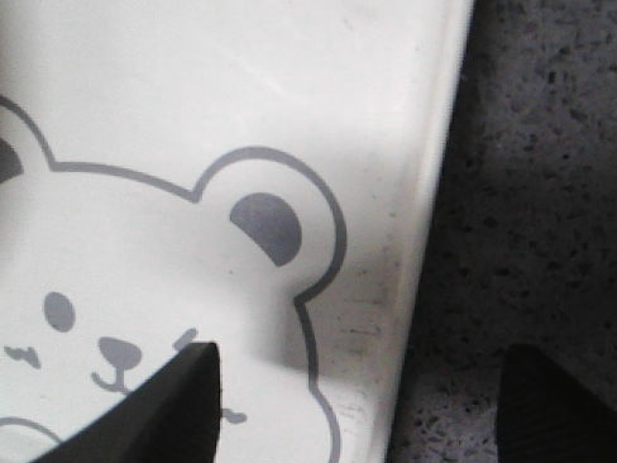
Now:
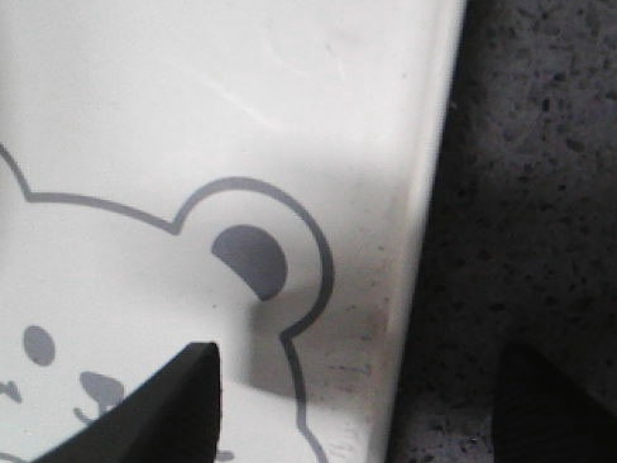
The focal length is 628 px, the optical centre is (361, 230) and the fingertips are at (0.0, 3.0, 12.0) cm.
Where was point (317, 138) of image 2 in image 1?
[335, 110]
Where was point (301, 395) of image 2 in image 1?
[313, 358]
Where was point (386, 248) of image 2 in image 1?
[397, 215]
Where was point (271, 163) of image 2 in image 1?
[289, 133]
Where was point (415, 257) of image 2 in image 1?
[425, 227]
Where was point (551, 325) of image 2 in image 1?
[553, 289]
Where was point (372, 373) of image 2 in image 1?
[381, 337]
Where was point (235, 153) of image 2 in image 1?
[255, 124]
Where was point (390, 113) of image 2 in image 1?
[404, 85]
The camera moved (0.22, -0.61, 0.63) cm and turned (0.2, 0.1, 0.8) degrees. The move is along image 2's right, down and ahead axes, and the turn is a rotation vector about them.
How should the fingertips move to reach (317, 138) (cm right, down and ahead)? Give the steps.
Match in image 1: (335, 110)
Lens distortion: small
Without the rotation = (335, 110) rotated by (-0.2, -0.1, -0.8) degrees = (332, 113)
Disparity in y = 113 − 138 = -25 px
Pixels from centre = 113 − 230 = -117 px
Depth = (focal length × move down − pixels from centre × move ahead) ÷ disparity = (628 × (-0.61) − (-117) × 0.63) ÷ (-25) = (-383.08 − (-73.71)) ÷ (-25) = -309.37 ÷ (-25) = 12.4 cm
Right of the camera = (x − centre x) × depth ÷ focal length = (317 − 361) × 12.4 ÷ 628 = -0.9 cm
Down from the camera = (y − centre y) × depth ÷ focal length = (138 − 230) × 12.4 ÷ 628 = -1.8 cm
Offset = (right, down, depth) − fingertips = (-0.9, -1.8, 12.4) − (0.0, 3.0, 12.0) = (-0.9, -4.8, 0.4) cm
Would closing now pinch that exact spot? no
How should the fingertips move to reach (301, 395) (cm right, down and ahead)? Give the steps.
Match in image 1: (313, 358)
Lens distortion: small
Without the rotation = (313, 358) rotated by (-0.2, -0.1, -0.8) degrees = (314, 361)
Disparity in y = 361 − 395 = -34 px
Pixels from centre = 361 − 230 = 131 px
Depth = (focal length × move down − pixels from centre × move ahead) ÷ disparity = (628 × (-0.61) − 131 × 0.63) ÷ (-34) = (-383.08 − 82.53) ÷ (-34) = -465.61 ÷ (-34) = 13.7 cm
Right of the camera = (x − centre x) × depth ÷ focal length = (301 − 361) × 13.7 ÷ 628 = -1.3 cm
Down from the camera = (y − centre y) × depth ÷ focal length = (395 − 230) × 13.7 ÷ 628 = 3.6 cm
Offset = (right, down, depth) − fingertips = (-1.3, 3.6, 13.7) − (0.0, 3.0, 12.0) = (-1.3, 0.6, 1.7) cm
Would closing now pinch that exact spot? maybe
